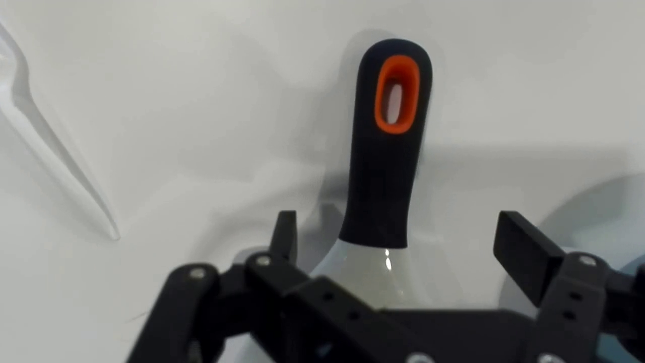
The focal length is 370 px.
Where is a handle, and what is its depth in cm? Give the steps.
Position in the image: (395, 63)
Edge pixels: (369, 246), (400, 39)
Apparent size = √((400 − 369)² + (246 − 39)²) = 209 px
Real size ≈ 10.5 cm
Distance = focal length × real size ÷ apparent size = 370 × 10.5 ÷ 209 = 18.6 cm
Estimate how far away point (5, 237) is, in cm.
21.0
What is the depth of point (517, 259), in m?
0.142
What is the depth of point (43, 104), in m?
0.196
